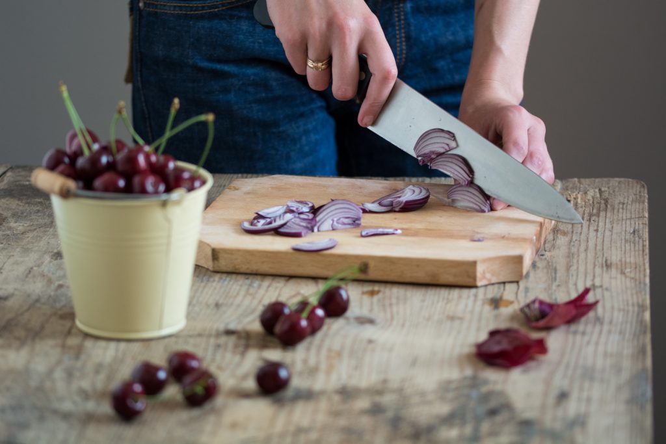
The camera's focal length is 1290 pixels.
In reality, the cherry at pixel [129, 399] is 2.1 cm wide.
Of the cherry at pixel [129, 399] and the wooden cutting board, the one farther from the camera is the wooden cutting board.
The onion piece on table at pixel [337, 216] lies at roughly 109.1 cm from the camera.
